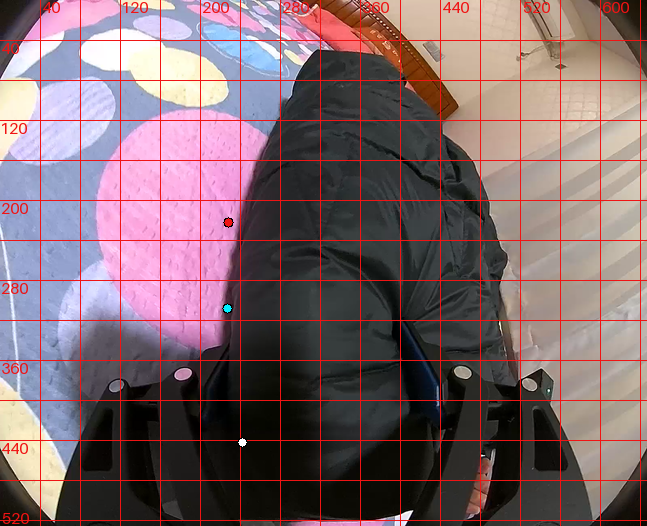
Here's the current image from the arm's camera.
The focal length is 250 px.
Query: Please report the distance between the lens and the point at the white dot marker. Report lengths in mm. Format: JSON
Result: {"value_mm": 62}
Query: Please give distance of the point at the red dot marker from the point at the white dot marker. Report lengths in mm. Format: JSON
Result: {"value_mm": 111}
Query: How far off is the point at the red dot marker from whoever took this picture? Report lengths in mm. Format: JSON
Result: {"value_mm": 132}
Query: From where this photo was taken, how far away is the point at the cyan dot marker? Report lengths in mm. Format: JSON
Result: {"value_mm": 112}
